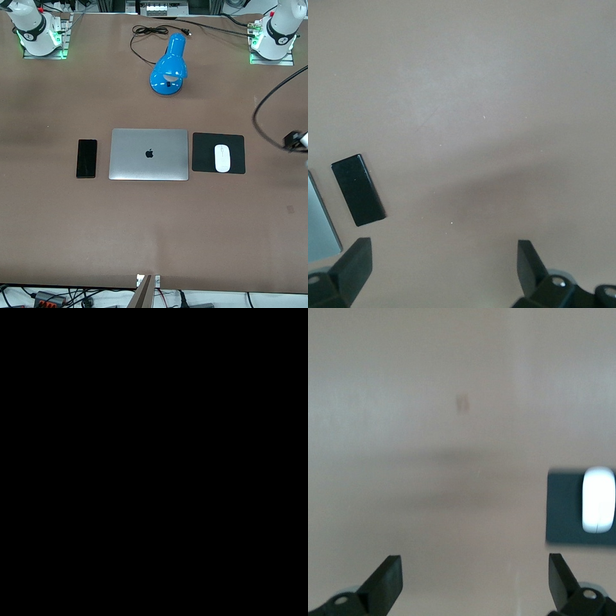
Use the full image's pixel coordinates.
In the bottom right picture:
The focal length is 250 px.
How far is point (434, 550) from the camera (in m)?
0.545
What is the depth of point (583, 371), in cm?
43.9
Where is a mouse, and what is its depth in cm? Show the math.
Pixel: (598, 498)
Endpoints: (599, 467), (599, 533)
Span in pixels = 533 - 467 = 66 px
Actual span ~ 13.3 cm
Depth = focal length * actual span / span in pixels = 250 * 13.3 / 66 = 50.4 cm
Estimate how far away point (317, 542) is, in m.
0.580
